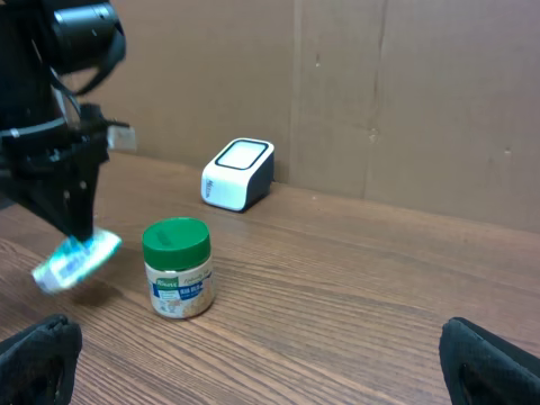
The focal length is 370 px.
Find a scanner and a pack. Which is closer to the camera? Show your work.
Scanner: pixel (239, 174), depth: about 58.4 cm
Pack: pixel (78, 261), depth: about 35.5 cm
Comparison: 35.5 < 58.4
Answer: pack
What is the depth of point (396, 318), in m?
0.371
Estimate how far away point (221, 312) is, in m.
0.379
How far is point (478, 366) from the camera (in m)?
0.080
